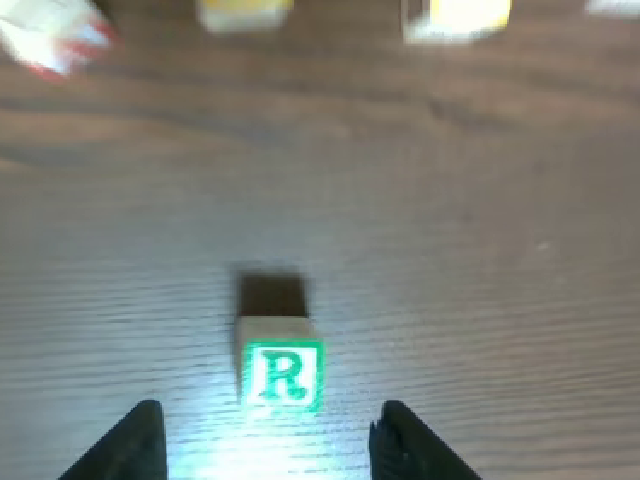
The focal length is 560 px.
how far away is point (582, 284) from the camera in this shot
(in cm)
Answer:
26.1 cm or so.
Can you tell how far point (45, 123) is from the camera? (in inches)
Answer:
About 7.9 in from the camera.
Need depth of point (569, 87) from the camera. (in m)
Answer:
Close to 0.246 m.
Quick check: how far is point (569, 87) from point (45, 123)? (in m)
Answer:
Estimated: 0.216 m.
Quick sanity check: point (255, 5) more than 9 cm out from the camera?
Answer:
yep
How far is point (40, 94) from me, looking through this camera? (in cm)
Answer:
Estimated at 20.0 cm.
